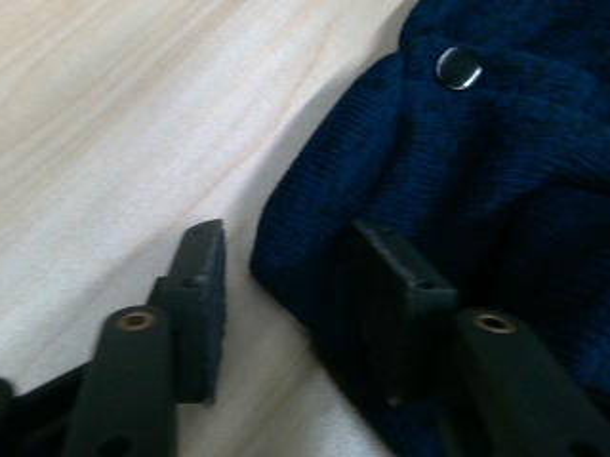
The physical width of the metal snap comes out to 0.012 m.
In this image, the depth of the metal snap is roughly 0.103 m.
